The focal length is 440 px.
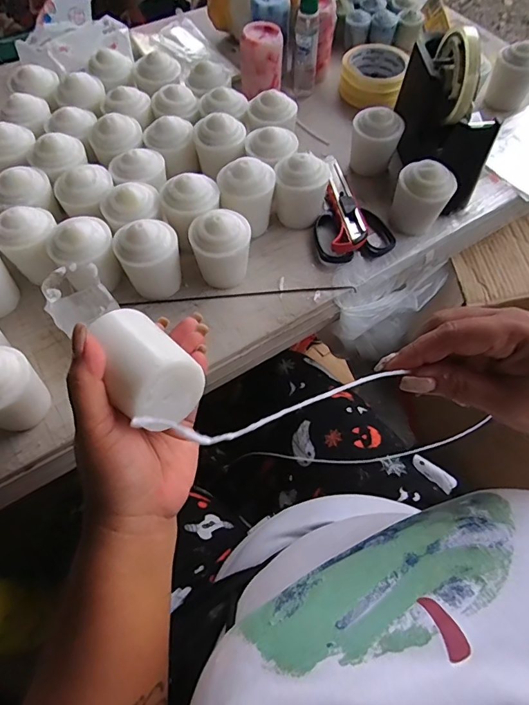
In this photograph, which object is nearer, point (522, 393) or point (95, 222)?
point (522, 393)

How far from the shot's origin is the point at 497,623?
0.656 feet

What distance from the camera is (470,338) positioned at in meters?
0.248

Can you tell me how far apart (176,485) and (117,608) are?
0.072 metres

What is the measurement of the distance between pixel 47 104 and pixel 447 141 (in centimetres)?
45.2

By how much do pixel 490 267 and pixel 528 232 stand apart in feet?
0.296

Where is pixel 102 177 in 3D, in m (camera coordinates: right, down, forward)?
(-0.164, -0.177, 0.442)

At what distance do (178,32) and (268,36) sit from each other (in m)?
0.212

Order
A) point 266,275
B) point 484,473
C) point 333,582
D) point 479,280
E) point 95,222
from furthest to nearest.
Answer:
1. point 479,280
2. point 484,473
3. point 266,275
4. point 95,222
5. point 333,582

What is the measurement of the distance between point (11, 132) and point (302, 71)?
0.380 metres

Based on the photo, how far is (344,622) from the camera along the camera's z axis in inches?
8.45

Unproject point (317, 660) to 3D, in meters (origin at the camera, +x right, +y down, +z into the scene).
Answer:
(0.024, 0.141, 0.200)

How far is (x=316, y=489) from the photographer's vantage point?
1.569 ft

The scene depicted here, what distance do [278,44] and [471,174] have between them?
0.277m

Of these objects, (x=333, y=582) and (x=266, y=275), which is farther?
(x=266, y=275)

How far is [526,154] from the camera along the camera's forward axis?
24.16 inches

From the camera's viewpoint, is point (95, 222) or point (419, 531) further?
point (95, 222)

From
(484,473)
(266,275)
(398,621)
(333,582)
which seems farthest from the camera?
(484,473)

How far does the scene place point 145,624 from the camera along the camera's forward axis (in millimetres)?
259

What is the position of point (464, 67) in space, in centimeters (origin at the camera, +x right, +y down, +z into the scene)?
(19.8, -28.3, 43.3)

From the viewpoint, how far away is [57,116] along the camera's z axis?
488 millimetres

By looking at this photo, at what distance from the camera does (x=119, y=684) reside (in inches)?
9.55

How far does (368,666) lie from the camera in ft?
0.634
